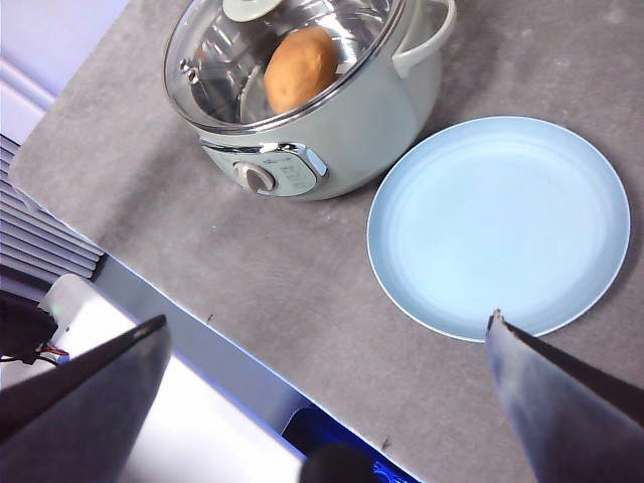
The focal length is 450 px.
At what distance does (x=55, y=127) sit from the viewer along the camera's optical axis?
74.3cm

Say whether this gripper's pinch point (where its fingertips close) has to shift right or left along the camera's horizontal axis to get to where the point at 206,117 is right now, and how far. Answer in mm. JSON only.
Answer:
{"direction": "left", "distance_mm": 110}

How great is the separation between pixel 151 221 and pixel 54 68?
101.8cm

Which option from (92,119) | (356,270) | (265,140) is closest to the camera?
(265,140)

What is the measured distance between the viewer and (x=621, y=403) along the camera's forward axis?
0.280ft

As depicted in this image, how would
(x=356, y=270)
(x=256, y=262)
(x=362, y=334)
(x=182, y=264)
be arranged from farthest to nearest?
(x=182, y=264), (x=256, y=262), (x=356, y=270), (x=362, y=334)

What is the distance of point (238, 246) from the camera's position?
0.49 m

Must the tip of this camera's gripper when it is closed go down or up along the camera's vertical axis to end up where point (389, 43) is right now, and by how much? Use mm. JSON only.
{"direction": "up", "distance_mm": 173}

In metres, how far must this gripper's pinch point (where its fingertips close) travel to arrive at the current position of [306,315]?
0.30

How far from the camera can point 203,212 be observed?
21.07 inches

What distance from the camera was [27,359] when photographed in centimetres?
52.7

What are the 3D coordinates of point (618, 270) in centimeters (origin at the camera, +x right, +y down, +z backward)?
(20.2, 2.1, -32.0)

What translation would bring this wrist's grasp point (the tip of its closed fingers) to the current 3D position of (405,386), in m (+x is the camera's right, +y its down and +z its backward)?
(0.061, 0.093, -0.234)

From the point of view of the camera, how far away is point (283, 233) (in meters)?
0.48

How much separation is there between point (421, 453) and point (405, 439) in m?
0.01

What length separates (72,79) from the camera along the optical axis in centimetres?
78.3

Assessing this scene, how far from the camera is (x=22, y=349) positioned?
0.51 meters

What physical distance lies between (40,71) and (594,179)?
1432mm

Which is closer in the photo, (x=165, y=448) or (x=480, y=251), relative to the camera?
(x=480, y=251)

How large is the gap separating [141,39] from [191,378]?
57.7 cm

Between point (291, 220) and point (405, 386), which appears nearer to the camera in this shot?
point (405, 386)

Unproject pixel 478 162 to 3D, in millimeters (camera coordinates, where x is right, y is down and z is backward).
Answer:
(135, -71, -413)

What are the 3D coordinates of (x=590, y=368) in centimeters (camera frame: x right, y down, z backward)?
(5.7, 2.8, -10.0)

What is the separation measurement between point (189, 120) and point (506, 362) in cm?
35.0

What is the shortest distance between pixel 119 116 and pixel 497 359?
2.300 feet

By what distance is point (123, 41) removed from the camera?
76.8cm

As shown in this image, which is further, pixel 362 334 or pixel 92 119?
pixel 92 119
